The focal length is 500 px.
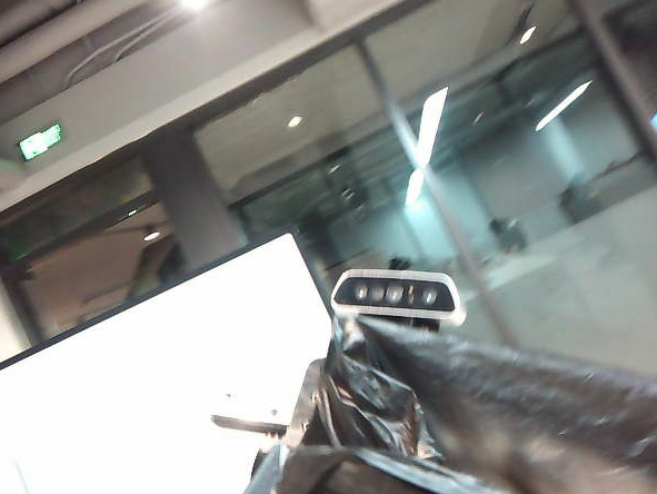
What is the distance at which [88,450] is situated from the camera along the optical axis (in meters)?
1.06

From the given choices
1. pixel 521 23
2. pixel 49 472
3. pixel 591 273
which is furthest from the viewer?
pixel 521 23

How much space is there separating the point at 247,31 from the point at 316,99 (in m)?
0.63

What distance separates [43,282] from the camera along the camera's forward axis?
10.466 feet

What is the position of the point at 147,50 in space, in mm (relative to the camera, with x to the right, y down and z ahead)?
(-990, -1072, 2791)

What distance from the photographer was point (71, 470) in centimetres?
106.6

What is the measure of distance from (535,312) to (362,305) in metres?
2.63

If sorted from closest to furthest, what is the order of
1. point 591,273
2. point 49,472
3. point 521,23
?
point 49,472 → point 591,273 → point 521,23

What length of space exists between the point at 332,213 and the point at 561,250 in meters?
1.63

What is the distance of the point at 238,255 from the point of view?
1.04 m

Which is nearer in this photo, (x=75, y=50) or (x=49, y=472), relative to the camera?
(x=49, y=472)

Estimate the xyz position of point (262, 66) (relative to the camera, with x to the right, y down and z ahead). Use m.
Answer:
(-0.349, -0.962, 2.709)

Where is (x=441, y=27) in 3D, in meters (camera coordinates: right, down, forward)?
(0.658, -1.274, 2.952)

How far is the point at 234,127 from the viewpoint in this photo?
3.16 metres

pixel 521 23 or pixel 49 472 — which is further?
pixel 521 23

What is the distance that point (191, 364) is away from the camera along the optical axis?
1.03 m

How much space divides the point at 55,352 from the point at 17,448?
22.3 cm

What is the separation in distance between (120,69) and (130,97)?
0.538ft

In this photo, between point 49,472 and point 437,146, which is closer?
point 49,472

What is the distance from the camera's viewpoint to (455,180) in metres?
3.46

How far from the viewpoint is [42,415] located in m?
1.09

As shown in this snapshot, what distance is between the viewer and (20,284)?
3070mm

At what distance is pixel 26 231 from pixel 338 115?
209.3 cm
